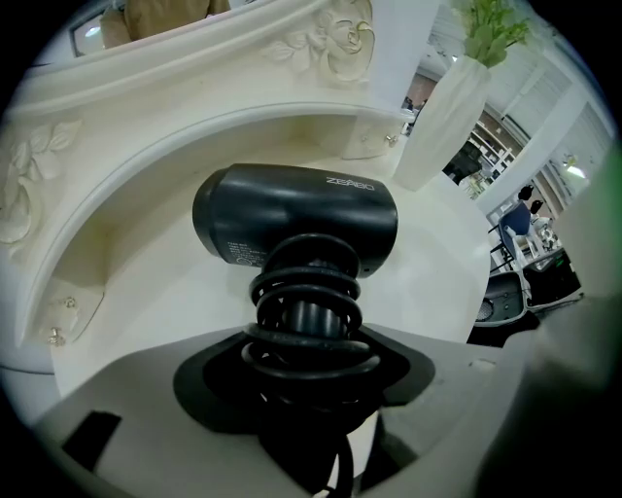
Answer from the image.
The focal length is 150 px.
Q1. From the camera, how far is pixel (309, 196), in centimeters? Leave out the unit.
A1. 10.2

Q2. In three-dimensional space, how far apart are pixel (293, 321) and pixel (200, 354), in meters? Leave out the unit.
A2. 0.061

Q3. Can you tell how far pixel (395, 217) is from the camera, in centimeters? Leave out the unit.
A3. 10.5

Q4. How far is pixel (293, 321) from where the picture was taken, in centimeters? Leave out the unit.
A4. 8.8

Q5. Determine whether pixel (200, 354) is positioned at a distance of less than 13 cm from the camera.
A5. yep

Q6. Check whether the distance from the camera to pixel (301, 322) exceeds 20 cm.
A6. nope

